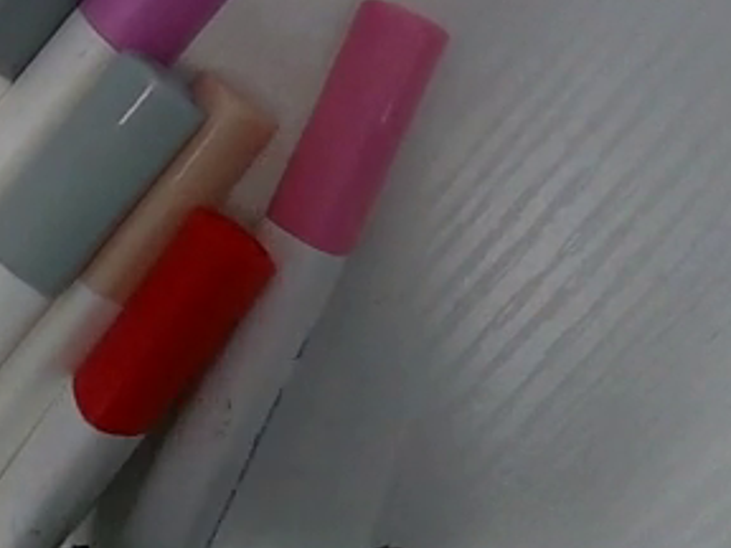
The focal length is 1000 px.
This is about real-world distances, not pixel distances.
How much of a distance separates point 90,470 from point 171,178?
0.04 metres

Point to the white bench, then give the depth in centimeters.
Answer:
[729, 171], 14.5 centimeters

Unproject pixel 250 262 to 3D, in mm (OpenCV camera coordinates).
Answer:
(-15, -1, 131)

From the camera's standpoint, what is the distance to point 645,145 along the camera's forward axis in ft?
0.47

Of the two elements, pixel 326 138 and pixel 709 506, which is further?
pixel 709 506

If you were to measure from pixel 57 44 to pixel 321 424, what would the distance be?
64 mm

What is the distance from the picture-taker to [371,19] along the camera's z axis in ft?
0.43

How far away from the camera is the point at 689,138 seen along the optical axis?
14.4cm

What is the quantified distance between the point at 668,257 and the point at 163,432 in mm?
75

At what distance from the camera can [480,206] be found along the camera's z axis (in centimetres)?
14.3

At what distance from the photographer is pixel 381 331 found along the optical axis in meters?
0.14

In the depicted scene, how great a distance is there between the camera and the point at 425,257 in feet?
0.47

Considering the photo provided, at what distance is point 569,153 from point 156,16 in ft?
0.19

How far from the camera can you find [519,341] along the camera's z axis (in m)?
0.15

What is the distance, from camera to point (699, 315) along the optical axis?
0.15 metres

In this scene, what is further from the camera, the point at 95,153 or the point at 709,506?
the point at 709,506

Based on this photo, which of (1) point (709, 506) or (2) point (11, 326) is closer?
(2) point (11, 326)

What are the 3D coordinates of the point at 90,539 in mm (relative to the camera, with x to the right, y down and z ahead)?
(-42, 40, 145)
